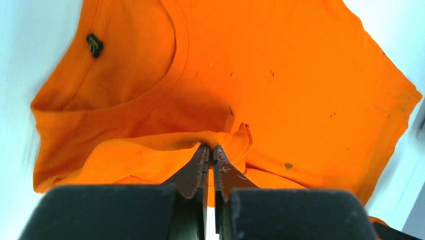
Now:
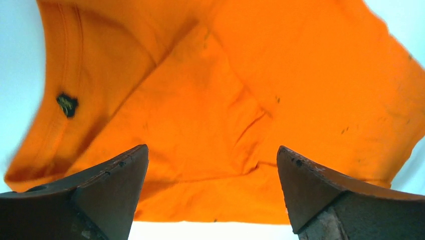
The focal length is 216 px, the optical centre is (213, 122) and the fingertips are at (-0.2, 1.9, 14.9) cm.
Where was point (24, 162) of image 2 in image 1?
[50, 93]
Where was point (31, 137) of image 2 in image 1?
[59, 69]
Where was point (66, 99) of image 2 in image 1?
[94, 40]
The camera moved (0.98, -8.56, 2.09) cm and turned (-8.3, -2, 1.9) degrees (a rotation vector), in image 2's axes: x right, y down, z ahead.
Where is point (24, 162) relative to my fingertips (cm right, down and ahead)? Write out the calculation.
Same point in image 1: (50, 93)
Lens distortion: small
Corrected for the turn = (50, 93) rotated by (8.3, 2, -1.9) degrees = (56, 67)
Disparity in y = 67 - 162 = -95 px
Pixels from centre = 67 - 122 = -55 px
Depth = (focal length * move down - pixels from centre * move ahead) / disparity = (216 * (-8.56) - (-55) * 2.09) / (-95) = (-1848.96 - (-114.95)) / (-95) = -1734.01 / (-95) = 18.3 cm
Right of the camera ~ -16.2 cm
Down from the camera ~ 3.5 cm
From the fingertips = (right, down, depth) - fingertips = (-16.2, 3.5, 18.3) - (-0.2, 1.9, 14.9) = (-16.0, 1.6, 3.4) cm
Between the fingers? no
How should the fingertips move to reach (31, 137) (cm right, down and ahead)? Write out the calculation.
Same point in image 1: (59, 69)
Lens distortion: small
Corrected for the turn = (59, 69) rotated by (8.3, 2, -1.9) degrees = (61, 41)
Disparity in y = 41 - 137 = -96 px
Pixels from centre = 41 - 122 = -81 px
Depth = (focal length * move down - pixels from centre * move ahead) / disparity = (216 * (-8.56) - (-81) * 2.09) / (-96) = (-1848.96 - (-169.29)) / (-96) = -1679.67 / (-96) = 17.5 cm
Right of the camera ~ -15.0 cm
Down from the camera ~ 1.2 cm
From the fingertips = (right, down, depth) - fingertips = (-15.0, 1.2, 17.5) - (-0.2, 1.9, 14.9) = (-14.8, -0.7, 2.6) cm
Between the fingers? no
